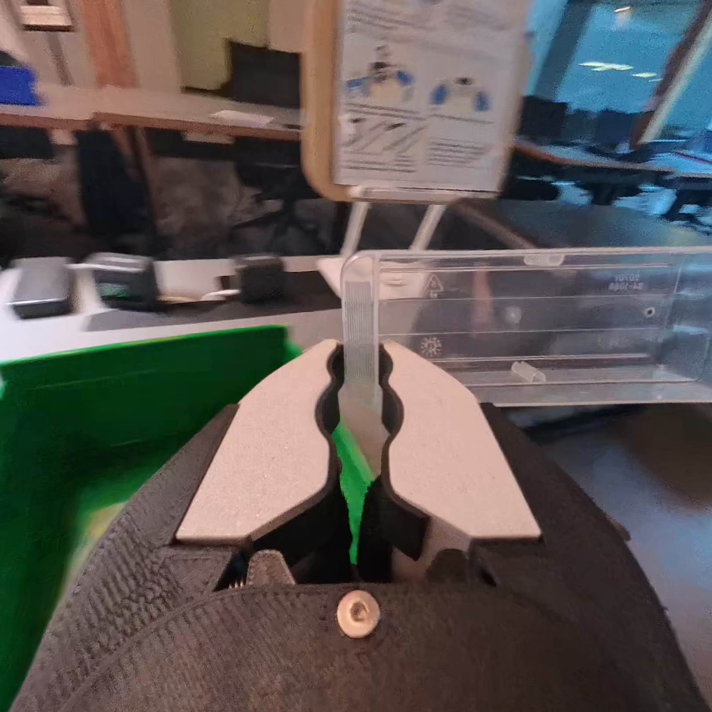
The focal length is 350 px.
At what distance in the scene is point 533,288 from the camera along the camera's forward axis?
0.14 m

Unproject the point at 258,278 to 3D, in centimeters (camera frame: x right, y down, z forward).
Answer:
(-14.0, -11.0, 52.3)

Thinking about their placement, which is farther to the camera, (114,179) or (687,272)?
(114,179)

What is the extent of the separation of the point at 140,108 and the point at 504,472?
1910mm

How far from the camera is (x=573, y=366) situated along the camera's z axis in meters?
0.15

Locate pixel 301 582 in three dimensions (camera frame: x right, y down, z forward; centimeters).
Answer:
(-3.8, 16.2, 24.4)

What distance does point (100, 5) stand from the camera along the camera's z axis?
1.84 meters

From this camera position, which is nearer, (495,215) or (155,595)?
(155,595)

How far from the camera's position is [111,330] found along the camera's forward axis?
17.64 inches

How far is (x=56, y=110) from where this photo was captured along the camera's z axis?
131.3cm

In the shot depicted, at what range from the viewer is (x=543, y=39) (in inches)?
184.89

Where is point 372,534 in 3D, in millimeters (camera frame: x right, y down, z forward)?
(11, 119, 227)

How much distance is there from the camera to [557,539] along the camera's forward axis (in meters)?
0.06

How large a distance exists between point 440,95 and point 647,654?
620 millimetres

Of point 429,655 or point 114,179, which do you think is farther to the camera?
point 114,179

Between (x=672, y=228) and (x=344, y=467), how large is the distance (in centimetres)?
40.7

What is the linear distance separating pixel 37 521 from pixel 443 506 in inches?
12.06

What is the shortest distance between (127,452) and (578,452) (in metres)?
0.47

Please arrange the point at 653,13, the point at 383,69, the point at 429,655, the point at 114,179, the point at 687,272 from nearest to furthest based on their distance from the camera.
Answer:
the point at 429,655 → the point at 687,272 → the point at 383,69 → the point at 114,179 → the point at 653,13

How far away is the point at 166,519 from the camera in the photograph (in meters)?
0.07

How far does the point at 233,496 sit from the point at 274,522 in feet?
0.04

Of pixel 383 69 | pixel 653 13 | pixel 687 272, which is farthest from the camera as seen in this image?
pixel 653 13

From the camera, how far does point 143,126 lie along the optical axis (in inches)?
53.98
